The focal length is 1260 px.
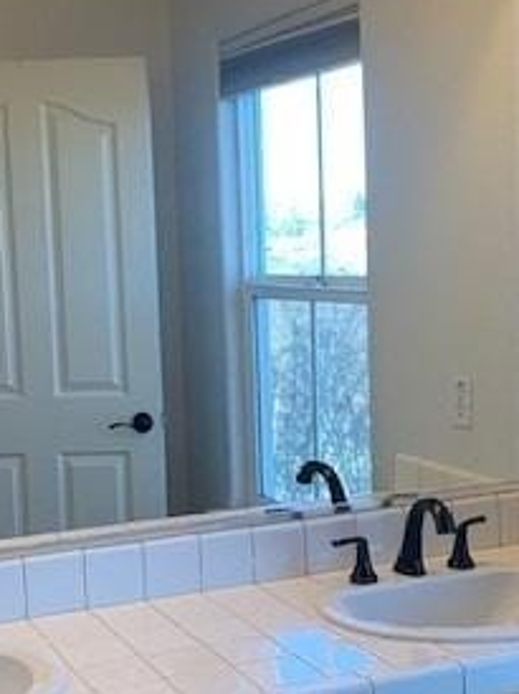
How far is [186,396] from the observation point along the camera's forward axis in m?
2.31

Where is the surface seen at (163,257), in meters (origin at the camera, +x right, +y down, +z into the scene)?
(-0.18, -0.16, 2.31)

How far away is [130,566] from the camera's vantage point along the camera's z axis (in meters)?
2.20

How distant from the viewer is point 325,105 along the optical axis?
2418mm

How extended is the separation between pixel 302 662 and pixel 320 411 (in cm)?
67

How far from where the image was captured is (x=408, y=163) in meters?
2.47

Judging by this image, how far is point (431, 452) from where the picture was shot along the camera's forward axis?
2.50 metres

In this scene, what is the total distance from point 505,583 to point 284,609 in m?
0.44

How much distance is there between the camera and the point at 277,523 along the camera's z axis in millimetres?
2338

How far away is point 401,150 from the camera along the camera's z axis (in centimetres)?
246

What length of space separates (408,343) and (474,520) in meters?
0.37

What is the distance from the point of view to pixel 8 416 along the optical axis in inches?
85.1

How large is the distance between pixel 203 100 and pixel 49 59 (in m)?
0.30

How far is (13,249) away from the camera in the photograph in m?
2.18

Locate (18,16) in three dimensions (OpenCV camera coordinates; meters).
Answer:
(-0.41, -0.56, 2.16)

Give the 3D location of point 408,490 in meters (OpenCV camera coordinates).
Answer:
(0.29, 0.28, 2.47)

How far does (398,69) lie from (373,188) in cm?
23

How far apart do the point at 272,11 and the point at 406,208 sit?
0.46 m
